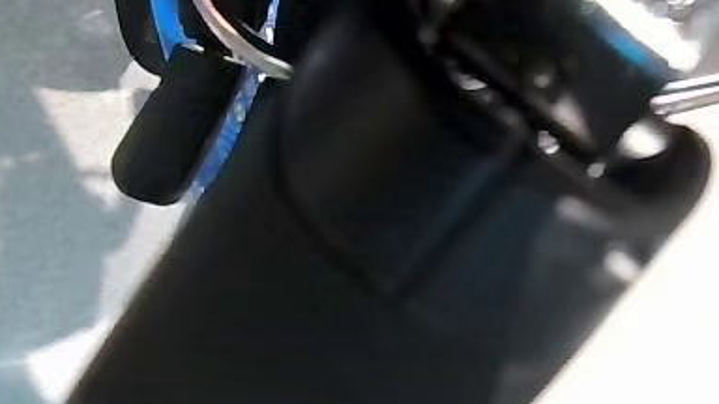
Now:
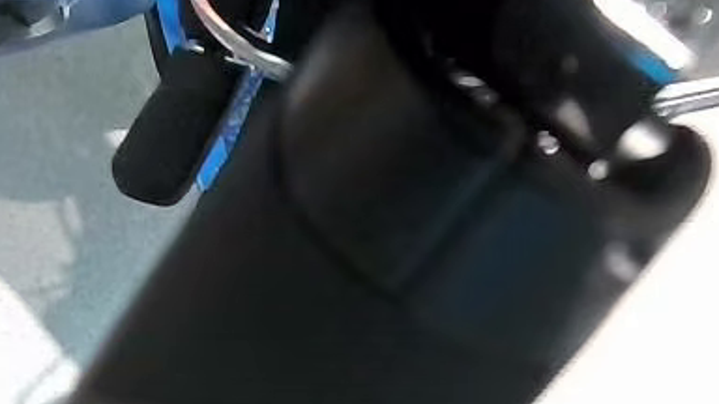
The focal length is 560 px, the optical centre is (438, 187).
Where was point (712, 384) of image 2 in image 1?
[663, 399]
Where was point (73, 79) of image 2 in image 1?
[26, 24]
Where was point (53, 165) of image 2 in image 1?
out of view
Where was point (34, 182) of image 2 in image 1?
out of view
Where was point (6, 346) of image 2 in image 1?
out of view
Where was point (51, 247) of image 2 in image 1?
out of view
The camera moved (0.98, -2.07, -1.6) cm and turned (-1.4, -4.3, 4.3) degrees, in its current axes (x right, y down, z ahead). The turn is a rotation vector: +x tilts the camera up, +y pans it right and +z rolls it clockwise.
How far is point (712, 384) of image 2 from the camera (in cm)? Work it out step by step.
Match in image 1: (663, 399)
Lens distortion: small
Corrected for the turn = (663, 399) rotated by (1.4, 4.3, -4.3) degrees = (727, 371)
Shift in x = 727 - 712 = 15 px
Pixels from centre = 727 - 438 = 289 px
Depth = (focal length * move right - pixels from centre * move ahead) / shift = (560 * 0.98 - 289 * (-1.6)) / 15 = (548.8 - (-462.4)) / 15 = 1011.2 / 15 = 67.4 cm
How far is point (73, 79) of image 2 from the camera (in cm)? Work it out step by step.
Match in image 1: (26, 24)
Lens distortion: small
Corrected for the turn = (26, 24) rotated by (1.4, 4.3, -4.3) degrees = (74, 46)
Shift in y = 46 - 79 = -33 px
Pixels from centre = 46 - 187 = -141 px
Depth = (focal length * move down - pixels from centre * move ahead) / shift = (560 * (-2.07) - (-141) * (-1.6)) / (-33) = (-1159.2 - 225.6) / (-33) = -1384.8 / (-33) = 42.0 cm
